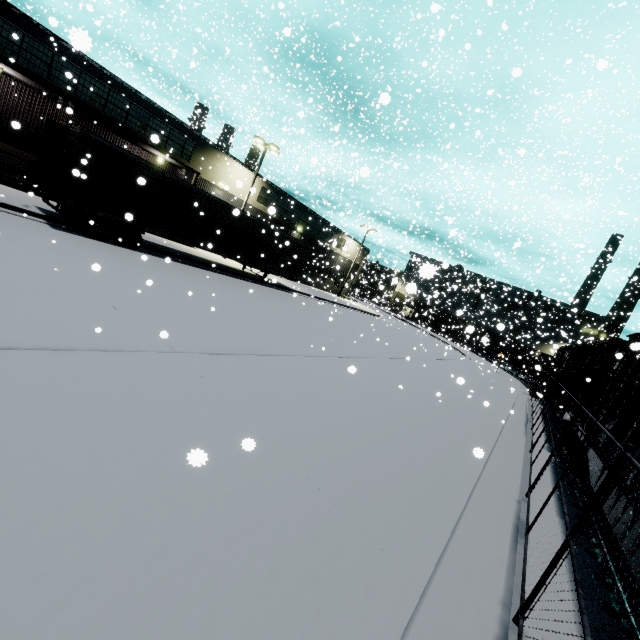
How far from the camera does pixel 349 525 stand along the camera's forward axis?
11.7 feet

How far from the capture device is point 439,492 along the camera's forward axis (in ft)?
16.7

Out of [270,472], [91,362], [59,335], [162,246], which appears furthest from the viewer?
[162,246]

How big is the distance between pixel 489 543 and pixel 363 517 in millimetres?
2643

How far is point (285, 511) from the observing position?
338 cm

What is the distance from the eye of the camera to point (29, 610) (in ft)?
6.11

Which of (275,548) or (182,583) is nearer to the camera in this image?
(182,583)

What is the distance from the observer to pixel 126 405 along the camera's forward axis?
3.93 meters

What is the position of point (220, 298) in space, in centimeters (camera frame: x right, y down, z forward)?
(-403, -87, 1295)

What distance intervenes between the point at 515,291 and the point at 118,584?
80516mm

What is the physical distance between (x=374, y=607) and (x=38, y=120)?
89.6ft

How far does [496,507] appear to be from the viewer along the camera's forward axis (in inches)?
244

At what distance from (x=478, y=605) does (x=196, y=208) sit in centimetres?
1740

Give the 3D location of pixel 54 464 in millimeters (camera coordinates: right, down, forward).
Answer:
(-2308, 1256, 2781)

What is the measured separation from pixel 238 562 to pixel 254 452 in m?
1.49

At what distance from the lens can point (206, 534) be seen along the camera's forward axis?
9.07 ft

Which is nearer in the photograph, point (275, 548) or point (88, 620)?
point (88, 620)

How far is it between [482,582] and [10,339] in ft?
22.4

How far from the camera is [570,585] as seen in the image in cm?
437

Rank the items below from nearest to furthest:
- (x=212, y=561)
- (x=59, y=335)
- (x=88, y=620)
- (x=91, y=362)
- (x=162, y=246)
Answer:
(x=88, y=620)
(x=212, y=561)
(x=91, y=362)
(x=59, y=335)
(x=162, y=246)

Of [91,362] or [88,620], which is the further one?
[91,362]

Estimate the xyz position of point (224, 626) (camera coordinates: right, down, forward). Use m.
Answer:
(-0.65, 2.10, 2.19)

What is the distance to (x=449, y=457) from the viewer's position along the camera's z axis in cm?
662
